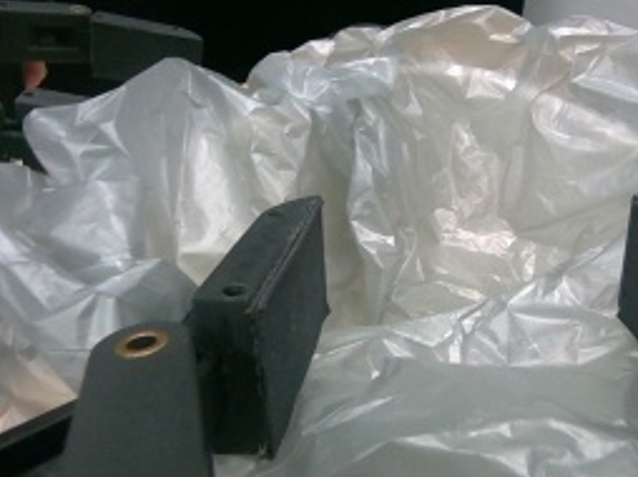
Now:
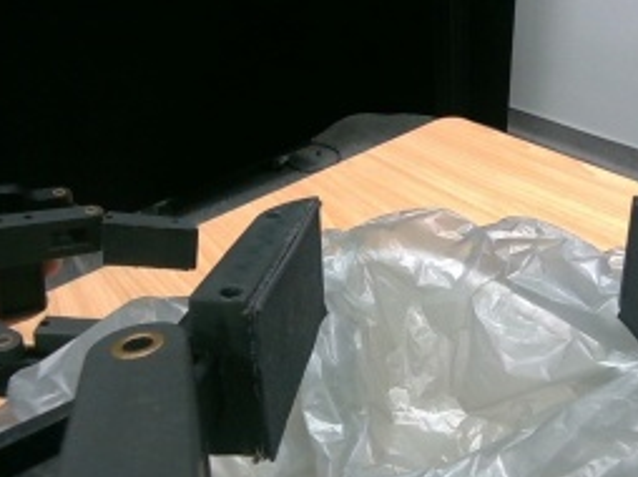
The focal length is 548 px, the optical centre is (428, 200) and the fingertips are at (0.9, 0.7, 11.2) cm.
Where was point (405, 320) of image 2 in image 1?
[450, 138]
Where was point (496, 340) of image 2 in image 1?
[557, 151]
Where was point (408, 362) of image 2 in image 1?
[454, 183]
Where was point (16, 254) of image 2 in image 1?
out of view
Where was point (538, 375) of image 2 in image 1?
[604, 189]
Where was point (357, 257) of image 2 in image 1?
[400, 65]
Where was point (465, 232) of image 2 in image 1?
[522, 33]
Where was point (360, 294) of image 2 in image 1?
[405, 106]
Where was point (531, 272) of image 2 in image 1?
[600, 73]
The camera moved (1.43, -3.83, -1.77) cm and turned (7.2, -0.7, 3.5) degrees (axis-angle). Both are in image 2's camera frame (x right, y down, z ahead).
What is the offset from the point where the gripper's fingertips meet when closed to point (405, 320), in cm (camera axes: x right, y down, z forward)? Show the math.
In image 1: (450, 138)
Lens distortion: small
Corrected for the turn = (450, 138) rotated by (-7.2, 0.7, -3.5) degrees = (455, 206)
Disparity in y = 206 - 320 = -114 px
Pixels from centre = 206 - 200 = 6 px
Depth = (focal length × move down - pixels from centre × move ahead) / disparity = (548 × (-3.83) - 6 × (-1.77)) / (-114) = (-2098.84 - (-10.62)) / (-114) = -2088.22 / (-114) = 18.3 cm
Right of the camera = (x - centre x) × depth / focal length = (405 - 428) × 18.3 / 548 = -0.8 cm
Down from the camera = (y - centre y) × depth / focal length = (320 - 200) × 18.3 / 548 = 4.0 cm
From the fingertips = (right, down, depth) - fingertips = (-0.8, 4.0, 18.3) - (0.9, 0.7, 11.2) = (-1.7, 3.3, 7.1) cm
Is that point where the fingertips would close? no
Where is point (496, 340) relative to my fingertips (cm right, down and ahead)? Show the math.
In image 1: (557, 151)
Lens distortion: small
Corrected for the turn = (557, 151) rotated by (-7.2, 0.7, -3.5) degrees = (562, 212)
Disparity in y = 212 - 340 = -128 px
Pixels from centre = 212 - 200 = 12 px
Depth = (focal length × move down - pixels from centre × move ahead) / disparity = (548 × (-3.83) - 12 × (-1.77)) / (-128) = (-2098.84 - (-21.24)) / (-128) = -2077.6 / (-128) = 16.2 cm
Right of the camera = (x - centre x) × depth / focal length = (496 - 428) × 16.2 / 548 = 2.0 cm
Down from the camera = (y - centre y) × depth / focal length = (340 - 200) × 16.2 / 548 = 4.1 cm
From the fingertips = (right, down, depth) - fingertips = (2.0, 4.1, 16.2) - (0.9, 0.7, 11.2) = (1.1, 3.4, 5.0) cm
Is that point where the fingertips would close? no
